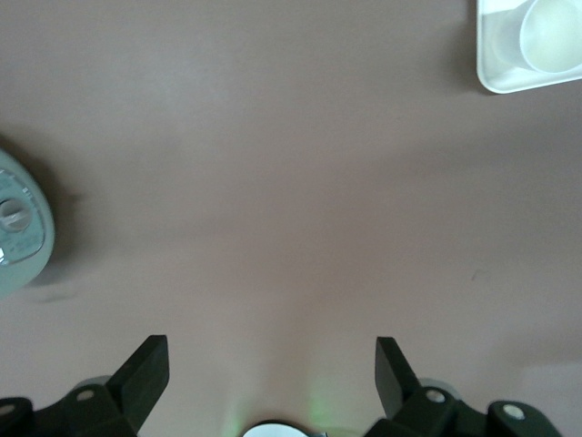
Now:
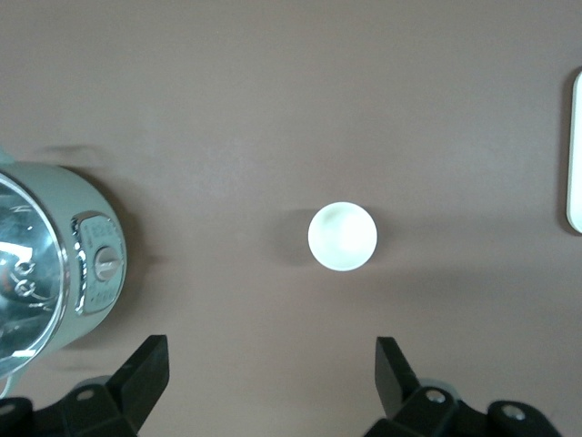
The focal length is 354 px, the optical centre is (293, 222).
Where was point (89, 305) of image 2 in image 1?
[11, 255]
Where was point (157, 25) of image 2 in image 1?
out of view
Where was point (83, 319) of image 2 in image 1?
[14, 266]
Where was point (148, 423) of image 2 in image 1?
[126, 332]
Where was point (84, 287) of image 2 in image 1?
out of view
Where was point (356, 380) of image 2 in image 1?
[289, 273]
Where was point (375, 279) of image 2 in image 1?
[284, 180]
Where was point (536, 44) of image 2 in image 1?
out of view
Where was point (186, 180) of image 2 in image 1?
[73, 114]
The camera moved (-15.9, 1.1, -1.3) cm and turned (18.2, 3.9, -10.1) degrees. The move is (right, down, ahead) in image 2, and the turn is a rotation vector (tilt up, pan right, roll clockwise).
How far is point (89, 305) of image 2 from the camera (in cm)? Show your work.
Same point in image 1: (11, 255)
Lens distortion: small
Corrected for the turn = (11, 255) rotated by (-18.2, -3.9, 10.1) degrees = (-63, 320)
Disparity in x = -63 − 89 = -152 px
Pixels from centre = -63 − 293 = -356 px
Depth = (focal length × move right − pixels from centre × move ahead) / disparity = (354 × (-15.9) − (-356) × (-1.3)) / (-152) = (-5628.6 − 462.8) / (-152) = -6091.4 / (-152) = 40.1 cm
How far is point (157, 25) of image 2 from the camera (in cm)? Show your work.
Same point in image 1: out of view, so can't triangulate
Depth by eye ≈ 47.1 cm
